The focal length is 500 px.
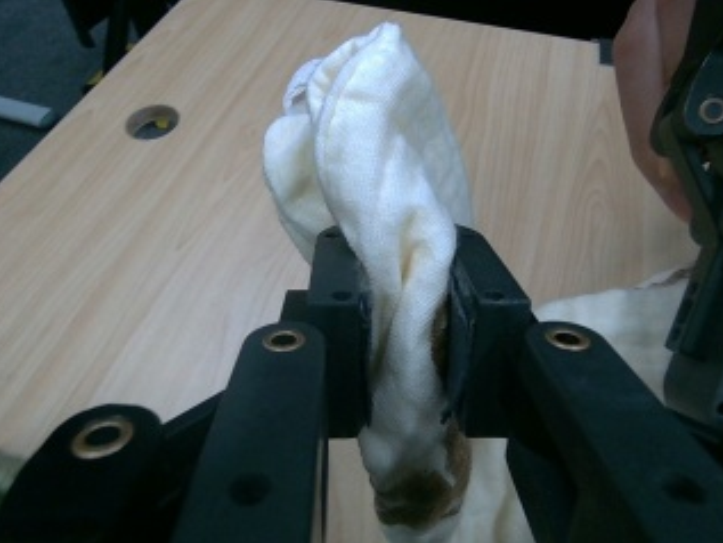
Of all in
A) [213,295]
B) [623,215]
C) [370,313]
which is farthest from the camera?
[623,215]

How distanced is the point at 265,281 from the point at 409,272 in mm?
277

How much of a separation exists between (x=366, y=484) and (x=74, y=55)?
1.881 metres

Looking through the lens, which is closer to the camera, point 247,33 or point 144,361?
point 144,361

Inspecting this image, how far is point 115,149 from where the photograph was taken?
440 mm

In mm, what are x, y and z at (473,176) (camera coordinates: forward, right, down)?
(411, 93, -79)

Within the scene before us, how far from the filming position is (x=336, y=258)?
96mm

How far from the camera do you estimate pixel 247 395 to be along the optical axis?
0.209ft

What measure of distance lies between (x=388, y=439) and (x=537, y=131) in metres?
0.408

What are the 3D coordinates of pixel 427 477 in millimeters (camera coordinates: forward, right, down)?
(97, 13, 40)

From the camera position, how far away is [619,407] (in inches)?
2.39

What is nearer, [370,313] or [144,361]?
[370,313]

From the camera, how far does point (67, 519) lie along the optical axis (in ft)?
0.159

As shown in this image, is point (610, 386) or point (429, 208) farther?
point (429, 208)

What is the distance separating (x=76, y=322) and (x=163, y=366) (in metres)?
0.076

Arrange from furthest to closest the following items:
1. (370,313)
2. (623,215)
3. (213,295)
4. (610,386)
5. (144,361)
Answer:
(623,215), (213,295), (144,361), (370,313), (610,386)

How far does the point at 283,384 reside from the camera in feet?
0.217

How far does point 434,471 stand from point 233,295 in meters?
0.279

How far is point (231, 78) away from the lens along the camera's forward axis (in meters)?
0.493

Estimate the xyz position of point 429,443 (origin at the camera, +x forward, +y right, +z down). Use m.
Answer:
(0.095, 0.013, 0.033)

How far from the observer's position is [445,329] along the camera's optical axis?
94 millimetres

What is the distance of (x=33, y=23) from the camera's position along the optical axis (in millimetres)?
1774

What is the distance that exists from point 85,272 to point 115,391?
10.4 centimetres
